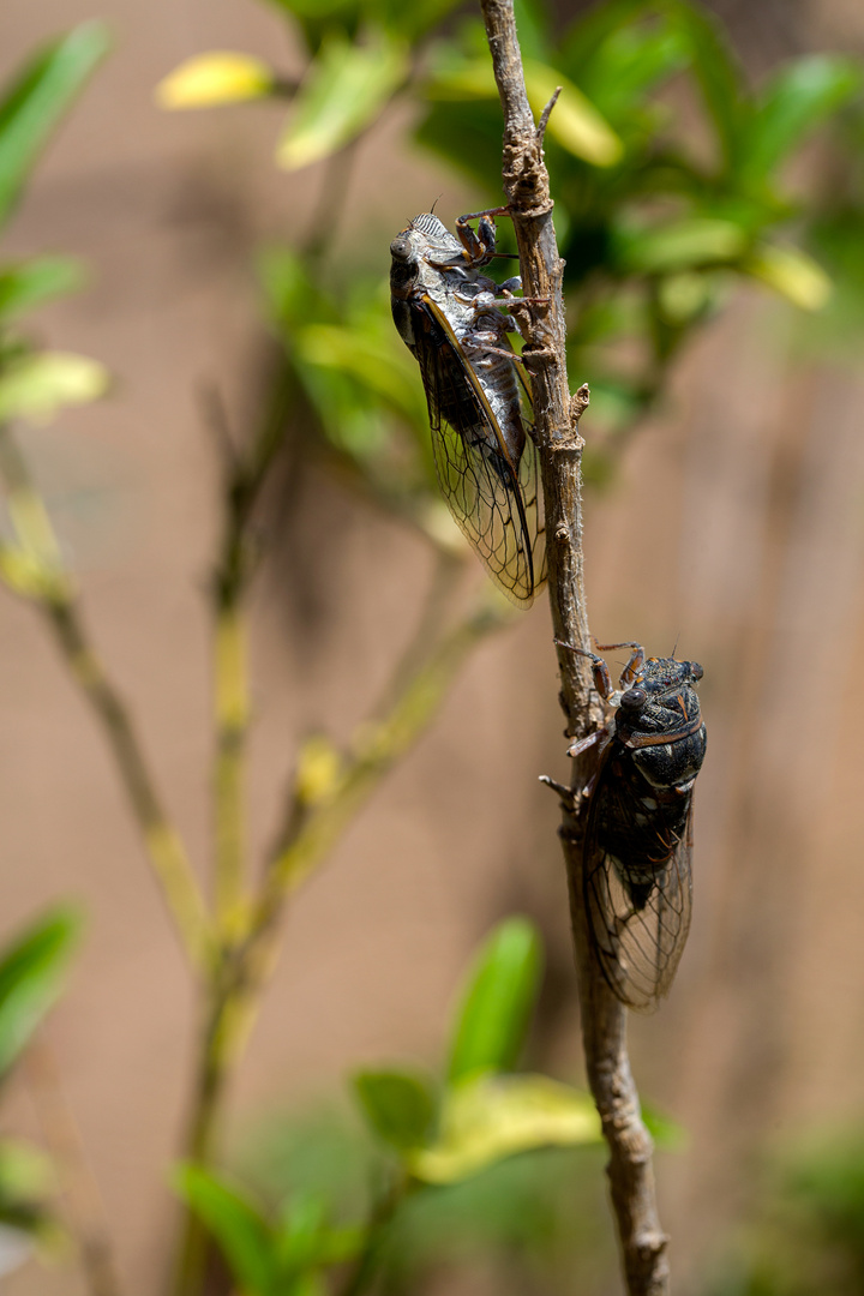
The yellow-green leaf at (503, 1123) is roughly 1.0 cm across.
